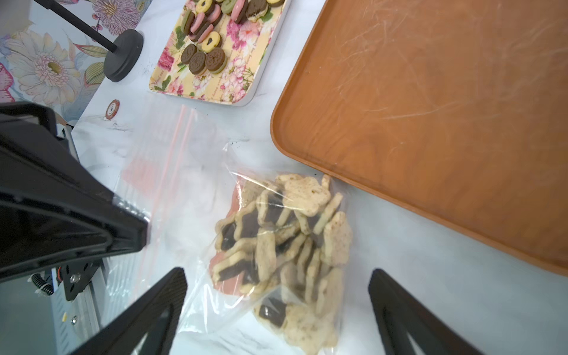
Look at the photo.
To shove the brown tray at 423,105 toward the middle of the image, which side of it do you press on, left or right? Format: JSON
Answer: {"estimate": "right"}
Between saying the brown tray at 423,105 is on the photo's right and saying it is on the photo's left, which is the mistake, the first or the second? Format: JSON
Answer: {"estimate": "the second"}
